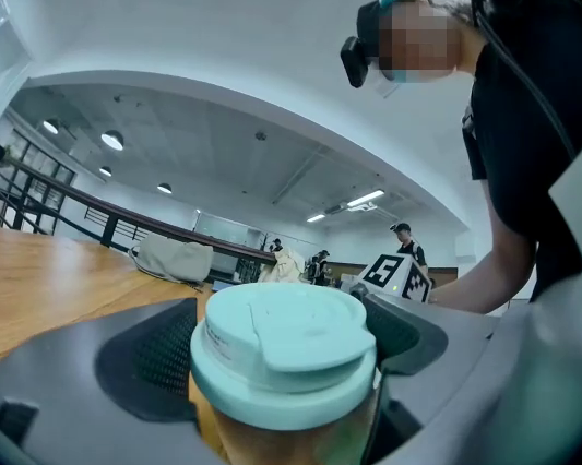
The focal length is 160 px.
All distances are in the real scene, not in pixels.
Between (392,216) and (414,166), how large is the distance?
2.939m

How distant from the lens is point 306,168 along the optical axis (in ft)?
12.577

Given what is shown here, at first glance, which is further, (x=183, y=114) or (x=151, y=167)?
(x=151, y=167)

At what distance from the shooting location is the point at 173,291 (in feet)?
1.621

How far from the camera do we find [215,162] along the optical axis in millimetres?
4116

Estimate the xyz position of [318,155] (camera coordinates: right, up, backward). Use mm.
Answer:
(596, 1646, -3289)

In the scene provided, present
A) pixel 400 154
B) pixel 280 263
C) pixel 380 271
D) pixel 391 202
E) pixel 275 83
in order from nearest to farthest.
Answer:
pixel 380 271 < pixel 280 263 < pixel 275 83 < pixel 400 154 < pixel 391 202

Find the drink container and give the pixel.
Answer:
(284, 344)

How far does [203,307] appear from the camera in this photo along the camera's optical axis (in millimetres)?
479

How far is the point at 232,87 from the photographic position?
3.294 feet

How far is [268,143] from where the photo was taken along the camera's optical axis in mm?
3226

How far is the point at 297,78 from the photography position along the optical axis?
1287 millimetres

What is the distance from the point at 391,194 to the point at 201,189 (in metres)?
5.701

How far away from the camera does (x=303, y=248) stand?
5985 mm

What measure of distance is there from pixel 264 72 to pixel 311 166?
2.682 meters

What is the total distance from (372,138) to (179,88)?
1.962 m

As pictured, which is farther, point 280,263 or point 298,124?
point 298,124

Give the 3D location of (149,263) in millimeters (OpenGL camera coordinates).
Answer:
(-602, -145, -569)
